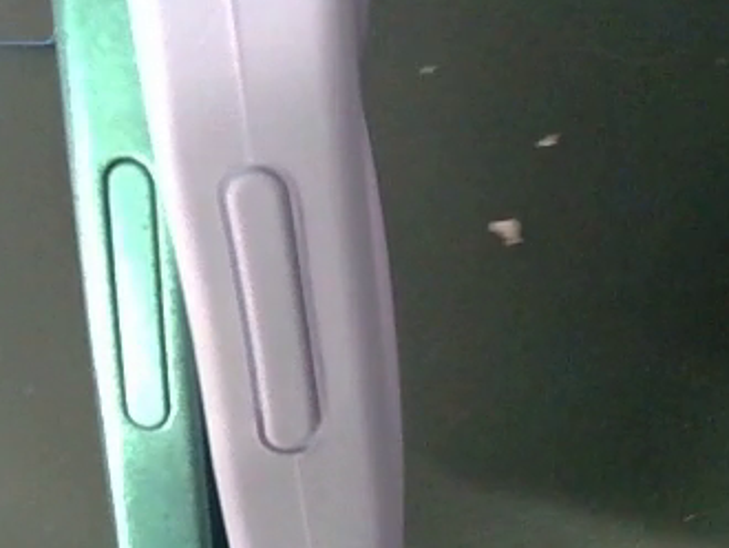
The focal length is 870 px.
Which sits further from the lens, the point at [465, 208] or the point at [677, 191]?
The point at [465, 208]
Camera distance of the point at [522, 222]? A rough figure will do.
Roughly 16 cm
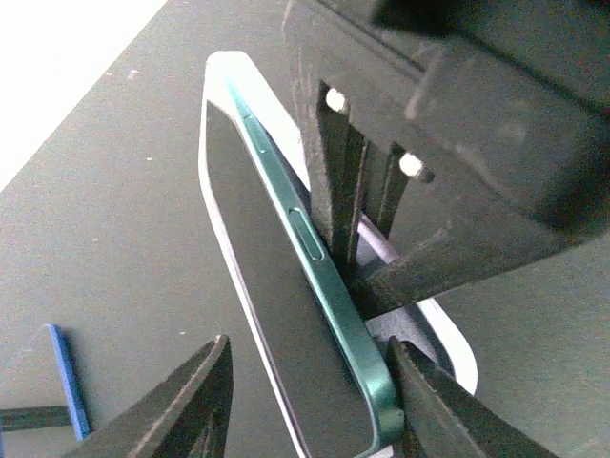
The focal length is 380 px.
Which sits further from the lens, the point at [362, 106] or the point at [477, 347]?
The point at [477, 347]
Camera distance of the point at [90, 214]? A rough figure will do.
Roughly 35 cm
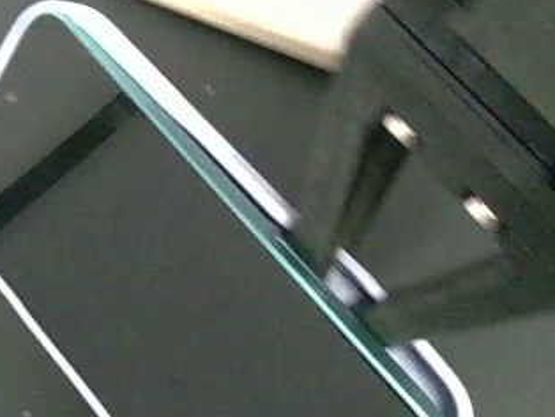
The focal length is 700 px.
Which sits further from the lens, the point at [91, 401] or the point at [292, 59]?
The point at [292, 59]
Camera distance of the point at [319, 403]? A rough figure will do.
Roughly 23 cm
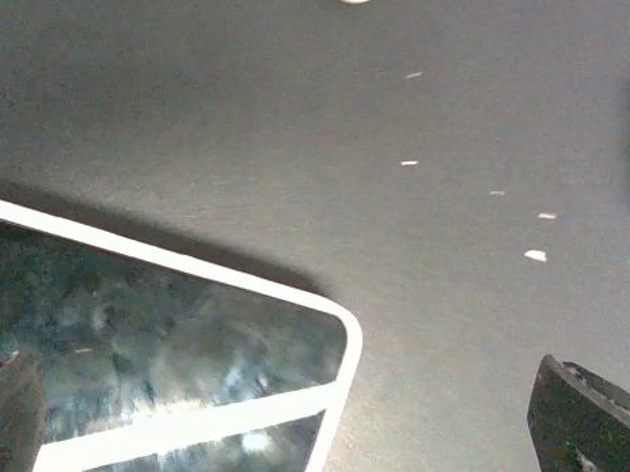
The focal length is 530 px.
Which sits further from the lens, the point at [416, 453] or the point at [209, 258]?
The point at [416, 453]
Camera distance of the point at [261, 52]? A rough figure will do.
Roughly 17 cm
